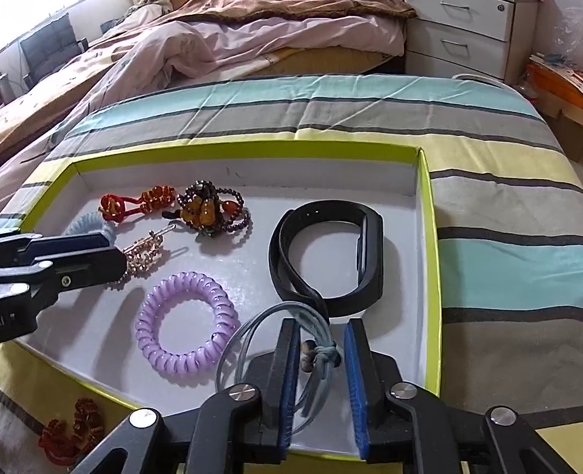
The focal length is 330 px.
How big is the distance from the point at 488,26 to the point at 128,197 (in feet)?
3.494

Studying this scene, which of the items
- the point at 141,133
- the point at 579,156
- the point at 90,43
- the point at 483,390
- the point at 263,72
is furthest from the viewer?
the point at 90,43

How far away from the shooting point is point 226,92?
1.066 feet

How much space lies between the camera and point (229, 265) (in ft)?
0.555

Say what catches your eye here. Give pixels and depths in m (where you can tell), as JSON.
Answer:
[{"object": "striped counter", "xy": [507, 264], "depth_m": 0.141}, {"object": "purple coil", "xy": [185, 324], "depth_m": 0.149}, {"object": "grey cord", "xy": [322, 353]}, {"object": "black band", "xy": [327, 264]}]

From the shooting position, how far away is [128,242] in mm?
196

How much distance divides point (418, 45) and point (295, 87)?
0.948 metres

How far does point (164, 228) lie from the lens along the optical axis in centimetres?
19.7

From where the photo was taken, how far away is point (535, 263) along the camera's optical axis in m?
0.137

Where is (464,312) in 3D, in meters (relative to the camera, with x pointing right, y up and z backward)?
(0.078, -0.034, -0.129)

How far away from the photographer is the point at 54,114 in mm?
635

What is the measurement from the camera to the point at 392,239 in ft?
0.537

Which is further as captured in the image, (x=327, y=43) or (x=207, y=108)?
(x=327, y=43)

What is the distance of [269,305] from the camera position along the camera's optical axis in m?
0.150

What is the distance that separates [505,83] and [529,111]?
0.850 meters

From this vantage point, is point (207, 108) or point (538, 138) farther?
point (207, 108)

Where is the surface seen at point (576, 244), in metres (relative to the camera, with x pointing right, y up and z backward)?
(0.167, -0.002, -0.137)

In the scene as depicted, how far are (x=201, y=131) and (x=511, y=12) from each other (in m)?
0.984
